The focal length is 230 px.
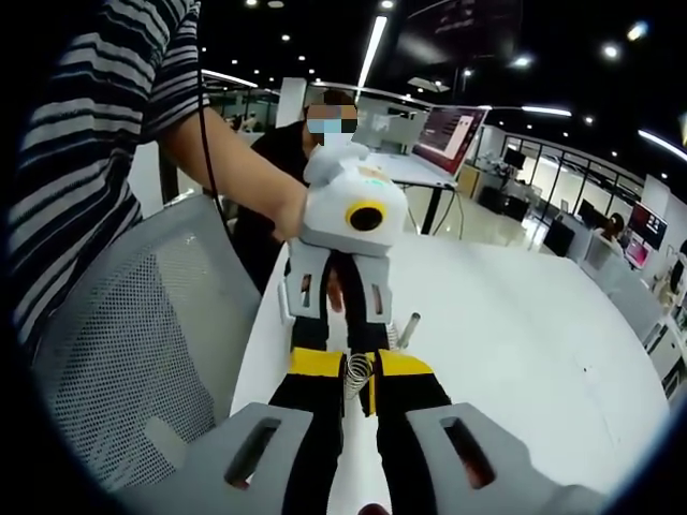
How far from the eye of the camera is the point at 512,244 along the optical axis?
2.748 meters

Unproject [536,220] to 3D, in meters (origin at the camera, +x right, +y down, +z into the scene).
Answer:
(3.991, -0.767, 3.690)

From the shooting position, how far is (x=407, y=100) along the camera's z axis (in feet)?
14.420

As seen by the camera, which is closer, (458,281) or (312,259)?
(312,259)

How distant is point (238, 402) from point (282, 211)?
0.687 feet

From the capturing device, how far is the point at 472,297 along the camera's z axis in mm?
396

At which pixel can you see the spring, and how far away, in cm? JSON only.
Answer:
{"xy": [359, 378], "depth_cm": 11.8}

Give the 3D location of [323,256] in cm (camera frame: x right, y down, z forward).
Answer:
(-2.2, 0.1, 17.5)

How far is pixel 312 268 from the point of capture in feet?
0.549

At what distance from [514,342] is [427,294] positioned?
0.189 metres

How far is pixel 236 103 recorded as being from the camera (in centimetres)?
396.8

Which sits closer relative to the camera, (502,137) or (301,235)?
(301,235)

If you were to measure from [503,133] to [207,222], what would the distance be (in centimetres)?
645.2

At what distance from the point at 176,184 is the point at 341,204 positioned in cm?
271.4

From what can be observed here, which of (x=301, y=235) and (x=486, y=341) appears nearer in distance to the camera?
(x=301, y=235)

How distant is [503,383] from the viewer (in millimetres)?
229

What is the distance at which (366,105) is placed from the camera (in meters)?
4.472

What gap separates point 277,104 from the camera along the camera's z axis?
13.828 ft
